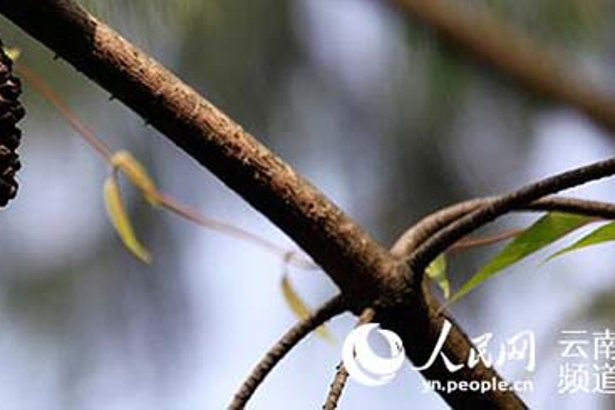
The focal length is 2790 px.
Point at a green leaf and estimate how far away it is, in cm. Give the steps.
Pixel: (525, 246)
Edges: (449, 300), (578, 215)
Apparent span = √((578 - 449)² + (300 - 215)²) = 154 px
True span ≈ 5.0 cm
Depth = focal length × true span / apparent span = 2790 × 5.0 / 154 = 90.6 cm
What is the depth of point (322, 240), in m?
0.82
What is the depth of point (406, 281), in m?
0.83
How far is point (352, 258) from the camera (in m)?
0.83
